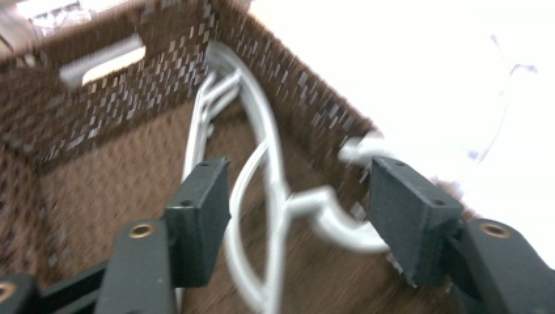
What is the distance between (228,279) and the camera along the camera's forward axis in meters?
0.236

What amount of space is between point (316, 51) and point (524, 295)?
15.38 inches

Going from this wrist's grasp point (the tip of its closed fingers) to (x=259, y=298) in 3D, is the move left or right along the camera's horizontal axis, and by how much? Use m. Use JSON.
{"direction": "left", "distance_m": 0.023}

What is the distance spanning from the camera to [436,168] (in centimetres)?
29.1

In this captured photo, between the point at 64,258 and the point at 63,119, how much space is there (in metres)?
0.136

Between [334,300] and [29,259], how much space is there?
0.774 ft

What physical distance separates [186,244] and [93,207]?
258mm

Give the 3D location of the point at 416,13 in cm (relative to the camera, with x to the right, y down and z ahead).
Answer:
(21.7, -22.4, 43.9)

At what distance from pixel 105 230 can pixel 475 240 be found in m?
0.291

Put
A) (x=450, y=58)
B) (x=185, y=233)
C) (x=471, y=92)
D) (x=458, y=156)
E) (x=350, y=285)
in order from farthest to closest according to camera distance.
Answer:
1. (x=450, y=58)
2. (x=471, y=92)
3. (x=458, y=156)
4. (x=350, y=285)
5. (x=185, y=233)

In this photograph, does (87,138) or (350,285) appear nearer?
(350,285)

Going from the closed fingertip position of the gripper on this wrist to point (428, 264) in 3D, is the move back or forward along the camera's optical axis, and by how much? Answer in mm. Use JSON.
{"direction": "back", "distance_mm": 39}

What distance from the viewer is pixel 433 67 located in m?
0.372

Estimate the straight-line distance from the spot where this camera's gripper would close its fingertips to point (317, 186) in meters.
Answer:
0.168

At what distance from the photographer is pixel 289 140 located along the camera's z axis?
299 millimetres

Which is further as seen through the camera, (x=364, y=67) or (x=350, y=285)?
(x=364, y=67)

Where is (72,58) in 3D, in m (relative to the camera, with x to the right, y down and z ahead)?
(-0.186, -0.090, 0.255)

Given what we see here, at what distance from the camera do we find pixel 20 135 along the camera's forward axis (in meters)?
0.272

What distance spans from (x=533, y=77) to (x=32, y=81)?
1.804 ft

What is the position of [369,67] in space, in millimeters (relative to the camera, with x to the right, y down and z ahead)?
(123, -120, 377)

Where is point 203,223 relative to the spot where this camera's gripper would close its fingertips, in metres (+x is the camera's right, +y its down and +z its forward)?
(-0.029, 0.010, -0.040)

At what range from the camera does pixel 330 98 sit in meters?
0.198

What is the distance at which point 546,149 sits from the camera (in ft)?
0.979

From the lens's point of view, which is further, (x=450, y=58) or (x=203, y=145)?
(x=450, y=58)

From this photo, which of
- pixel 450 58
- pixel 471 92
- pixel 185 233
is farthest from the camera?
pixel 450 58

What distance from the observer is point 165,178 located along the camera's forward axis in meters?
0.289

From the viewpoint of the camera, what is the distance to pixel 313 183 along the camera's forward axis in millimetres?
279
